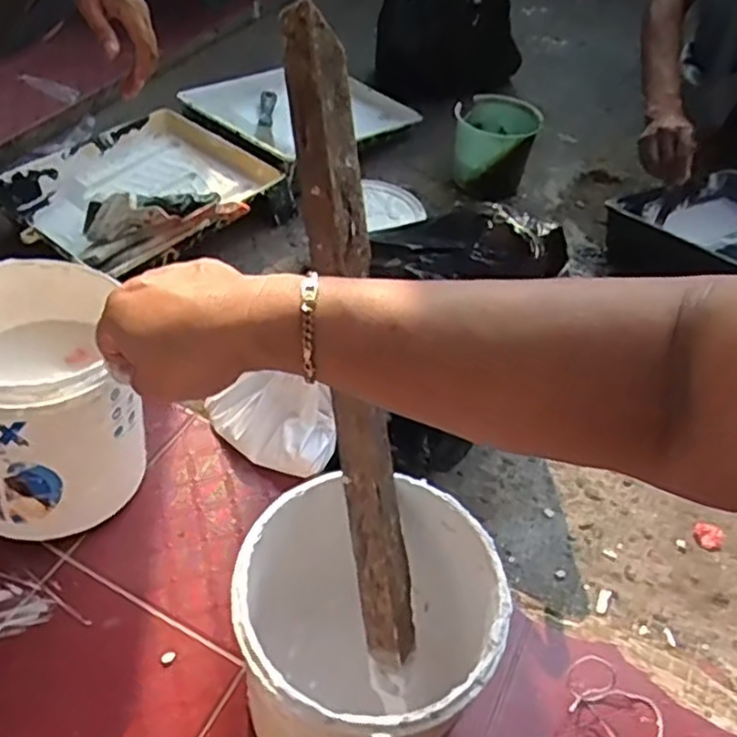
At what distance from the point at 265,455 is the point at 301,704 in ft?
1.091

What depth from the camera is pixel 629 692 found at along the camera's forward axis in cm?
60.7

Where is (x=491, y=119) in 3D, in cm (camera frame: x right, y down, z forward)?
(20.3, -41.2, 116.0)

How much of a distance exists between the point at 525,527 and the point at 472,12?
35.16 inches

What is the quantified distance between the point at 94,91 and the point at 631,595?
110.3cm

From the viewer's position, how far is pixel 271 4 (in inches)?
57.69

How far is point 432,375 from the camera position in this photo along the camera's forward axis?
13.51 inches

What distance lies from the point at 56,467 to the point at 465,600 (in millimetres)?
351

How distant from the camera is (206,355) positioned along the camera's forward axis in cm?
34.9

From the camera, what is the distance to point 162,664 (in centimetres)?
59.1

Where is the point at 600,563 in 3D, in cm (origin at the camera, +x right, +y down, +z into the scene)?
(23.7, 19.9, 73.1)

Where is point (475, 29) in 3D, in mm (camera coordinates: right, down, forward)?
(189, -596, 1228)

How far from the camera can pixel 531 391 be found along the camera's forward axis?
336 millimetres

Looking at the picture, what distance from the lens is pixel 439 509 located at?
1.710ft

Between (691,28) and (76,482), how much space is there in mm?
1204

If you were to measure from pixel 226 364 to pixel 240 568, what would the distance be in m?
0.179

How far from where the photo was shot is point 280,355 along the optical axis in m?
0.342

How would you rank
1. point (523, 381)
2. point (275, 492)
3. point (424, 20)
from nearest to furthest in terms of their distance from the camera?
point (523, 381) → point (275, 492) → point (424, 20)

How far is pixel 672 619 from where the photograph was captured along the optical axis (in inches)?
27.46

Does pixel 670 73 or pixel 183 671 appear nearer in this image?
pixel 183 671

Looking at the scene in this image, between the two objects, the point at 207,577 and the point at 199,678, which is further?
the point at 207,577

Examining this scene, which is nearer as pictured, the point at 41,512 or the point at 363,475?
the point at 363,475

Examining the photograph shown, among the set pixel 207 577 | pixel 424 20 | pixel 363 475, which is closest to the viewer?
pixel 363 475
